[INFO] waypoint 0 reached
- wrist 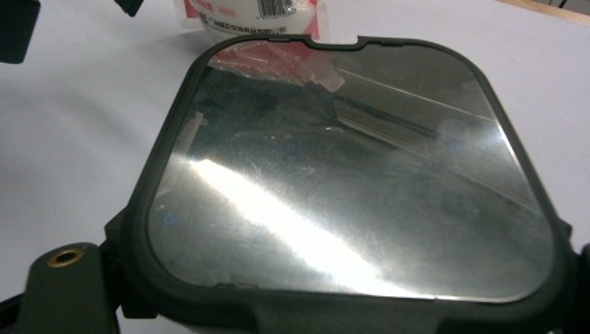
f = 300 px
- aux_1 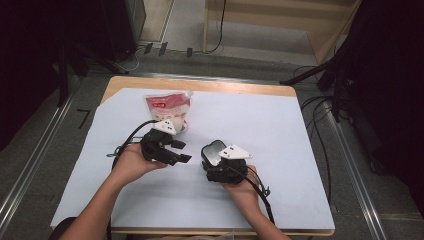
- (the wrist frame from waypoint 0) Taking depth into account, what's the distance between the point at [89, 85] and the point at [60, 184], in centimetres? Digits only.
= 8.4
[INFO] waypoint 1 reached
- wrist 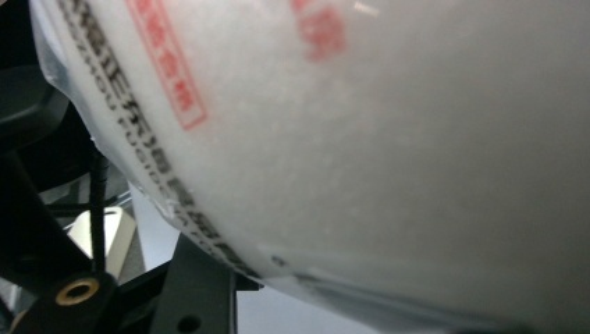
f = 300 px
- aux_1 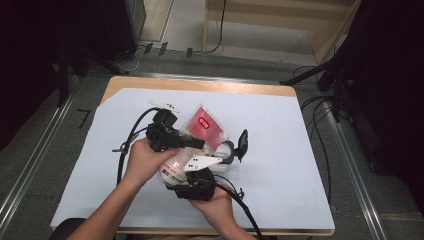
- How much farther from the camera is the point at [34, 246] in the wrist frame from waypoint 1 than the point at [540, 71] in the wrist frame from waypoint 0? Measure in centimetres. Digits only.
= 4.7
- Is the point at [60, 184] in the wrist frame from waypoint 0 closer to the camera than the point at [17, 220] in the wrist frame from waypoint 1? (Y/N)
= Y
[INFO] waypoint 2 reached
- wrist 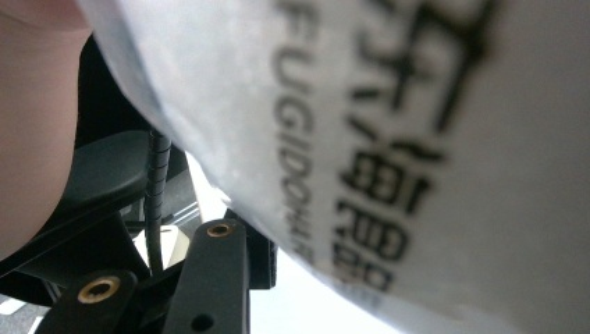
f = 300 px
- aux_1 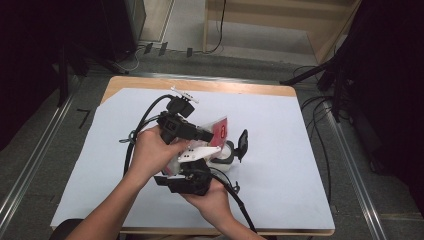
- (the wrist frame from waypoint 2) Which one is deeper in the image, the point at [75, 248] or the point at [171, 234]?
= point at [171, 234]
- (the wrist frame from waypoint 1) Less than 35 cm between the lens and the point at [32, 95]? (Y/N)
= Y
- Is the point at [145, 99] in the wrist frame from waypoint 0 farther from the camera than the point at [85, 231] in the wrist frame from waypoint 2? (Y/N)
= N
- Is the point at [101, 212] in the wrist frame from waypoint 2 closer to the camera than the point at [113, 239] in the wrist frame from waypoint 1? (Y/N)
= Y
